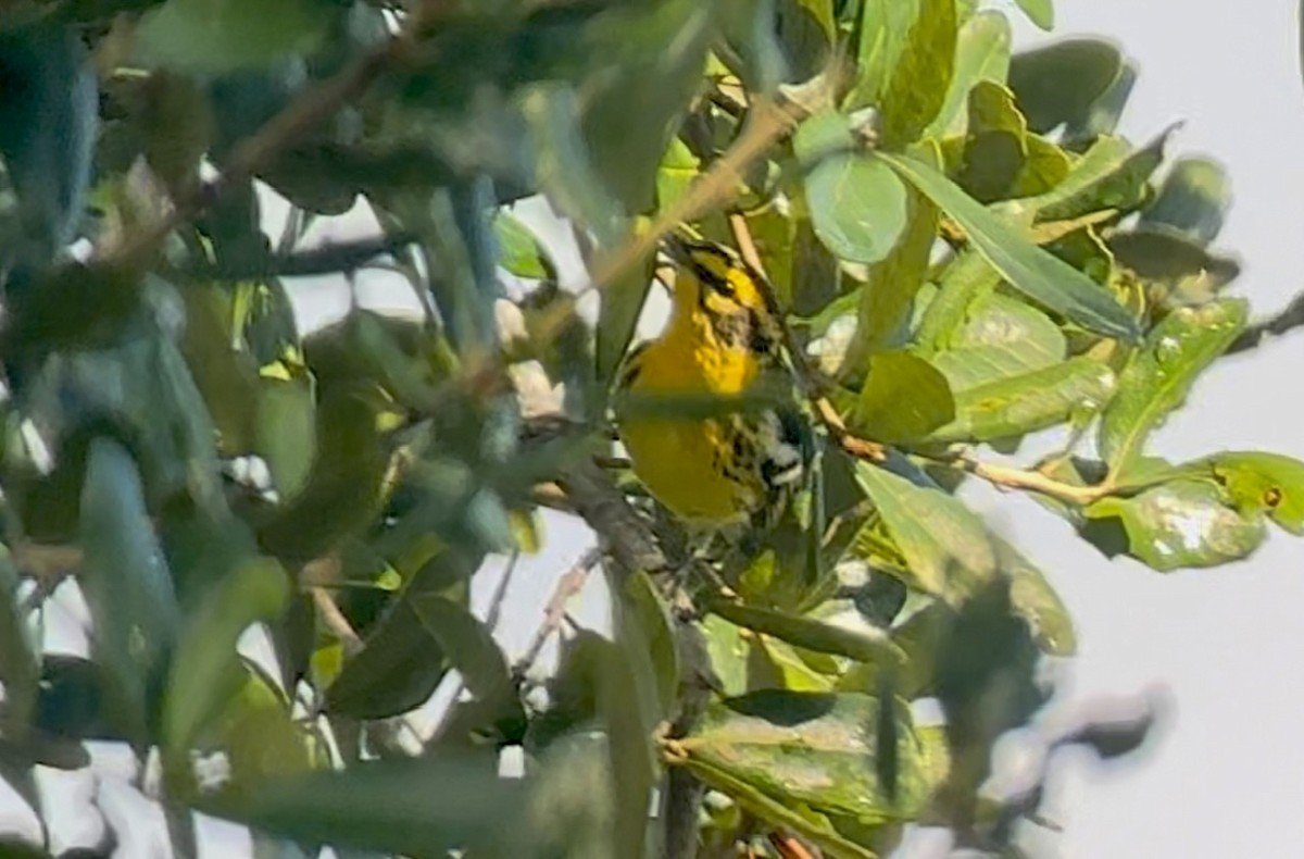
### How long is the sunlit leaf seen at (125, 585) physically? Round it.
Looks like 6 cm.

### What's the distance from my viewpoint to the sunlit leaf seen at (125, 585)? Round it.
57 cm, roughly.

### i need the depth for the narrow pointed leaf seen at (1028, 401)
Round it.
Depth: 90 cm.

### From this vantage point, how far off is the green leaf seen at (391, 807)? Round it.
Roughly 56 cm from the viewpoint.

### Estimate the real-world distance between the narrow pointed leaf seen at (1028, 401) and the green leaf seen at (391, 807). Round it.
About 39 cm, straight-line.

